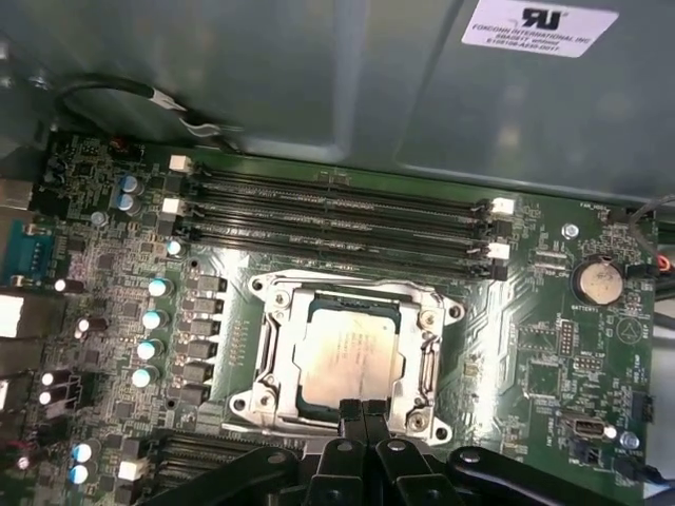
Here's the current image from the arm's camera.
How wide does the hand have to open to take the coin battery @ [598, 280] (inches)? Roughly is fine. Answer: 1 in
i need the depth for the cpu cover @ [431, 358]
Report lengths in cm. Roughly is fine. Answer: 19 cm
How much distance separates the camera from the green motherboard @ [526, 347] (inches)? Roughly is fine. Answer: 8 in
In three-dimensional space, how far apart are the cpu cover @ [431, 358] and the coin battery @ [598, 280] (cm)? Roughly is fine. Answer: 9 cm
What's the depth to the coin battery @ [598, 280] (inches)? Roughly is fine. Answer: 8 in
